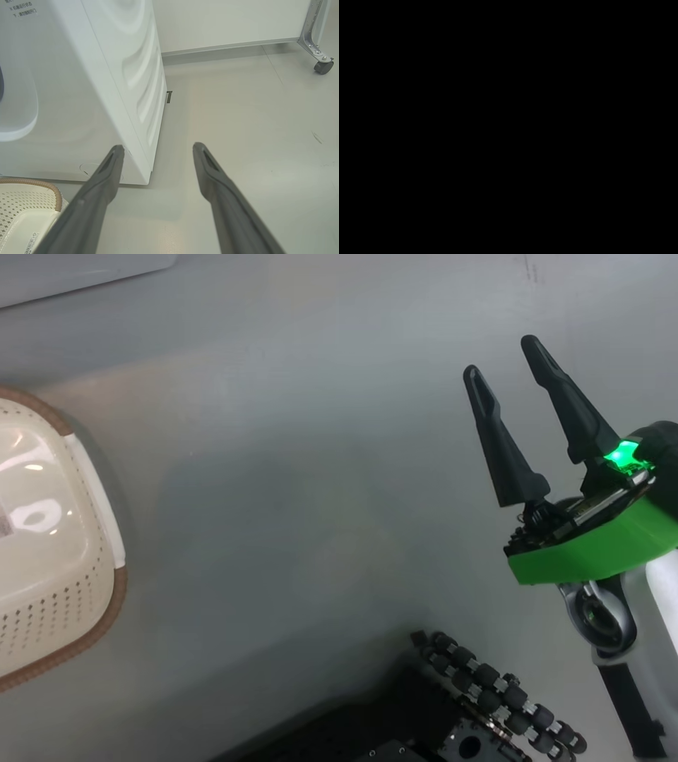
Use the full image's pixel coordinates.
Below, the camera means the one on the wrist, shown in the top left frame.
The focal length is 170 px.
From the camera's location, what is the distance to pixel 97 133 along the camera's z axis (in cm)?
30.2

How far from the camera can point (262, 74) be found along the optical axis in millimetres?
733

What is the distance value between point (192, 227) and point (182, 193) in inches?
3.20

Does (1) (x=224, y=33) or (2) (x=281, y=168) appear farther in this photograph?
(1) (x=224, y=33)

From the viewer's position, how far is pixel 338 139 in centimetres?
49.5

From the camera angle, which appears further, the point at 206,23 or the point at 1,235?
the point at 206,23

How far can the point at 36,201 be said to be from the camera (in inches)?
16.75

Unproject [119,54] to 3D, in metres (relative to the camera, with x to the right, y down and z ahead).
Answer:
(-0.084, -0.125, 0.295)

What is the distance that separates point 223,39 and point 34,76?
0.72 m

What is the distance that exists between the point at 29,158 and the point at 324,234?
0.68 meters

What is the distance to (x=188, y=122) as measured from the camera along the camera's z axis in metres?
0.62

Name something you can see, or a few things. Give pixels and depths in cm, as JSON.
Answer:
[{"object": "washing machine", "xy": [74, 88], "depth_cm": 23.0}, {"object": "grey floor", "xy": [250, 140], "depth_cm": 53.2}]

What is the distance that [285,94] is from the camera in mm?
644

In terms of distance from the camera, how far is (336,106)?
1.882 feet

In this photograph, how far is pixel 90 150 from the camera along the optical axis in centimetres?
35.1

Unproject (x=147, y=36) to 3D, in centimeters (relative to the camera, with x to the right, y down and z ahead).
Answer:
(-5.7, -23.8, 45.2)

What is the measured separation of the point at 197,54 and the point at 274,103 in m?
0.47

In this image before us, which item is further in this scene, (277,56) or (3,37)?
(277,56)
